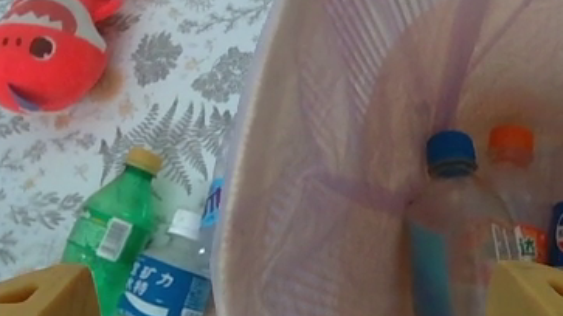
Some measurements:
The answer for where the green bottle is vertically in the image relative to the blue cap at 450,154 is down.
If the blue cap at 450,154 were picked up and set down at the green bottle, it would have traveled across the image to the left.
